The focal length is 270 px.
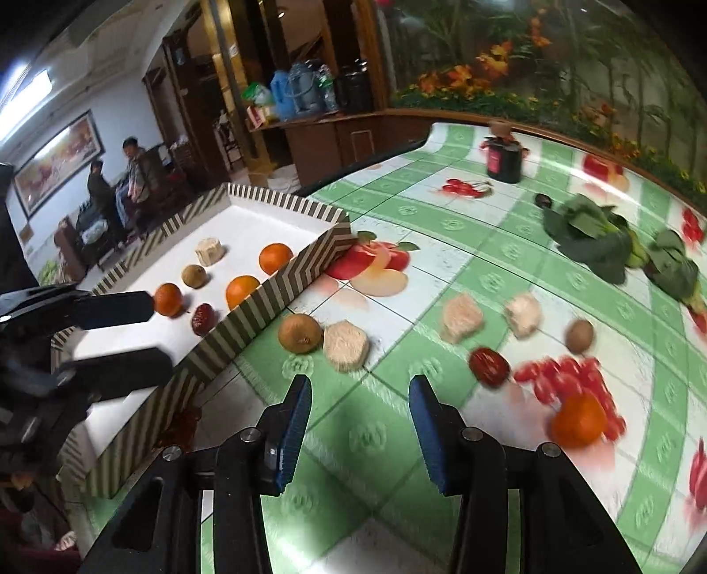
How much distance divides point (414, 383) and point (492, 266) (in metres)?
0.154

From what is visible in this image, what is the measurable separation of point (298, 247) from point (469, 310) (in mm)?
173

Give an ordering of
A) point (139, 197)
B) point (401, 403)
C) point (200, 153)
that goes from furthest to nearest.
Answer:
point (200, 153) > point (139, 197) > point (401, 403)

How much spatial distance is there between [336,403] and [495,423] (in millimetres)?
94

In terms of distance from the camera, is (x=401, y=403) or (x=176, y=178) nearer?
(x=401, y=403)

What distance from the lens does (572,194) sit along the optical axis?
0.955 ft

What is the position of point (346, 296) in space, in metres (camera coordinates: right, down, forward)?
(-0.007, -0.014, 0.213)

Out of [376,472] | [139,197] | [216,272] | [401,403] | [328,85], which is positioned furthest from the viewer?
[139,197]

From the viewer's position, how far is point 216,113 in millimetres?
2901

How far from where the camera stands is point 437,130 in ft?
1.466

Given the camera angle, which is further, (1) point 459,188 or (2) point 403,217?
(1) point 459,188

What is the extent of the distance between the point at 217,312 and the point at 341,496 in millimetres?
177

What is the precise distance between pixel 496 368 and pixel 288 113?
1.716 meters

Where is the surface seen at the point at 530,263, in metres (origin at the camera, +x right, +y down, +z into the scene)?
(0.156, -0.045, 0.206)

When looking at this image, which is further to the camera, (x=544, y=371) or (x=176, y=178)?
(x=176, y=178)

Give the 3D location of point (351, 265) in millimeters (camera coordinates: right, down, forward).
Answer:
(-3, -43, 238)

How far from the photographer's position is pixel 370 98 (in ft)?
3.411

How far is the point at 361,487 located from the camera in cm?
12.0

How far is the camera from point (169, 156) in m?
2.320

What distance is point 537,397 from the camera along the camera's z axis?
0.132 meters

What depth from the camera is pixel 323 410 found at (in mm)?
153

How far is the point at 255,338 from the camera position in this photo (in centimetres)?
19.9

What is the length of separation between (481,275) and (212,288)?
0.244m
